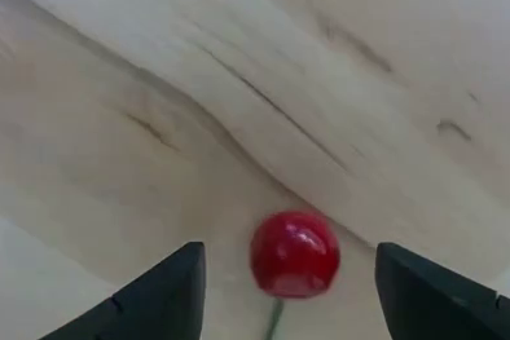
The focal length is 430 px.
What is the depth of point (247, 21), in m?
0.104
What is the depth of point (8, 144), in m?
0.110
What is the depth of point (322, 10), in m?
0.104
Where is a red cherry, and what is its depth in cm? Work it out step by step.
Location: (293, 254)
Opposite edges: (250, 255), (339, 255)
Size in the image = 339 - 250 = 89 px
True size ~ 2.4 cm
Depth = focal length * true size / size in the image = 430 * 2.4 / 89 = 11.6 cm
